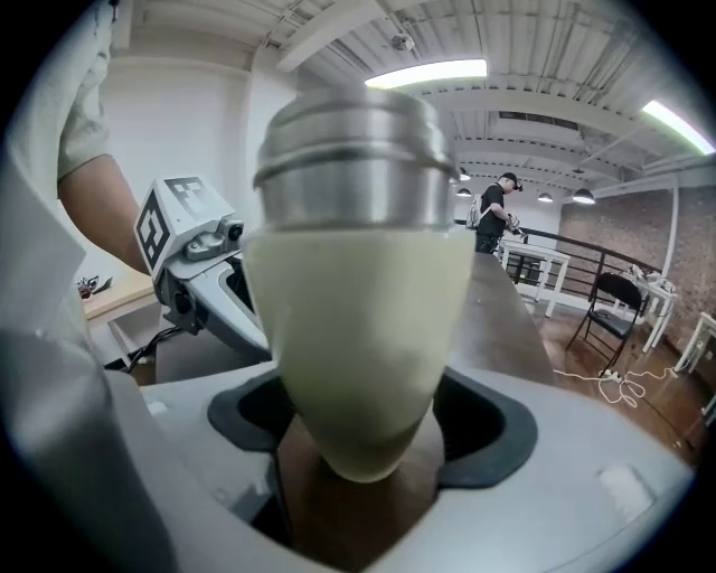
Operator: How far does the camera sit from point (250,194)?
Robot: 119.7 centimeters
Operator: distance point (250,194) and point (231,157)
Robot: 47.2 centimeters
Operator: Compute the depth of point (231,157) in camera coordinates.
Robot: 109.4 centimeters
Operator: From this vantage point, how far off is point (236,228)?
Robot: 14.8 centimeters
